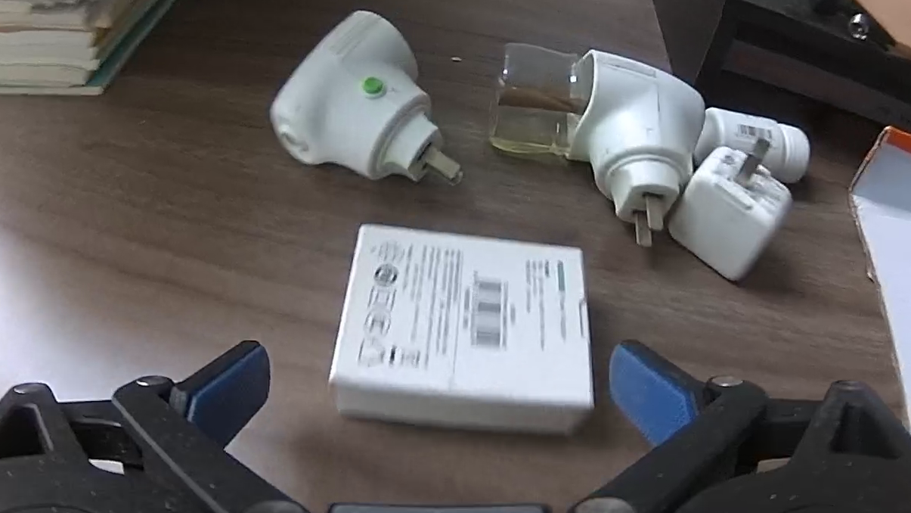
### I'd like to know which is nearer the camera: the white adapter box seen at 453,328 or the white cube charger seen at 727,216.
the white adapter box

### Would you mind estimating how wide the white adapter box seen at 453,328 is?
roughly 2.9 in

